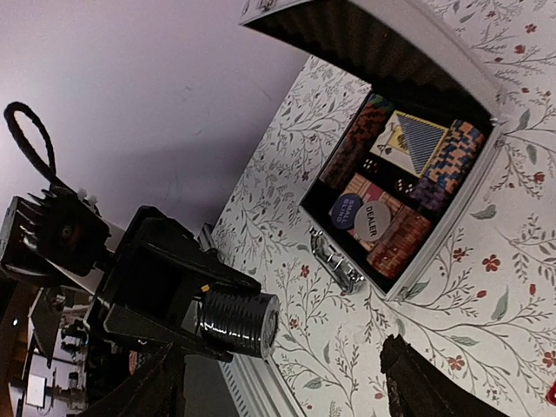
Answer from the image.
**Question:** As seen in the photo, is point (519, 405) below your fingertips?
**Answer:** Yes.

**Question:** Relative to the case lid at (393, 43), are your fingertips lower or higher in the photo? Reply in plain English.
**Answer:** The fingertips are lower in the photo.

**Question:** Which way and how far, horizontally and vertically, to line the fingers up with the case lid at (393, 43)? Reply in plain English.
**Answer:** Adjust 3.9 inches to the right and 4.8 inches up.

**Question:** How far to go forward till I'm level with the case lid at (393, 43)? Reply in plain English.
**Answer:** Approximately 7.8 inches.

